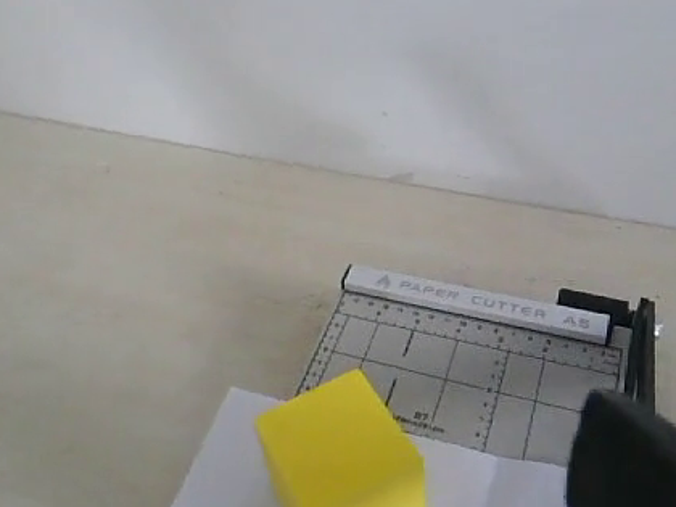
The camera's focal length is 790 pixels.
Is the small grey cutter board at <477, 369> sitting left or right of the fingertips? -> right
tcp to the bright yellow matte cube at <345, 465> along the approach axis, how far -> 204 mm
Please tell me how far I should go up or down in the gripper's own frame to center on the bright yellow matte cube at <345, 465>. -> down by 154 mm
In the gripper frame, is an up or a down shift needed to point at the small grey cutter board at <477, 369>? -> down
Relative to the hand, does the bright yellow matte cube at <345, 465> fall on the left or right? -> right
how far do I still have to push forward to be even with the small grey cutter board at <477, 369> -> 309 mm
